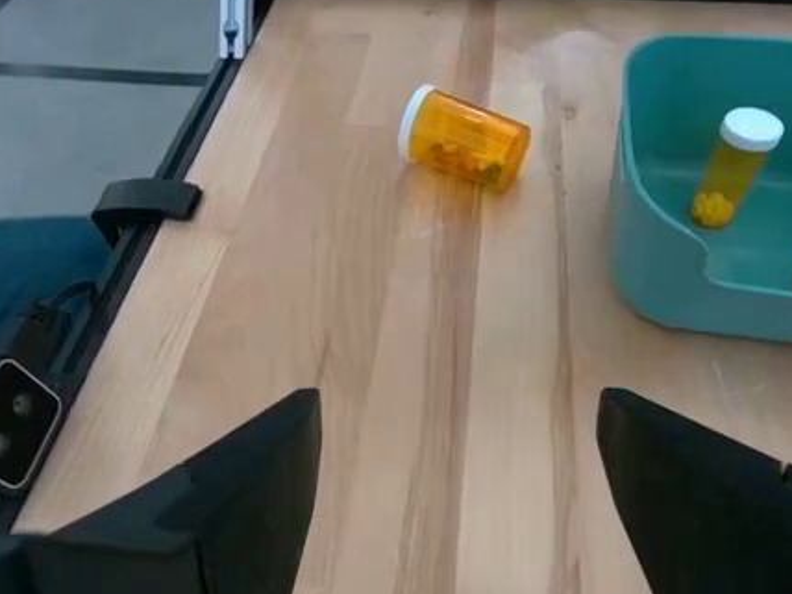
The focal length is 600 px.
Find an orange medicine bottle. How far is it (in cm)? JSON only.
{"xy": [461, 139], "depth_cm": 33.9}
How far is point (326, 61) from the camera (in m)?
0.440
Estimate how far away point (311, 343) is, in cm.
29.5
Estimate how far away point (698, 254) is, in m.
0.232
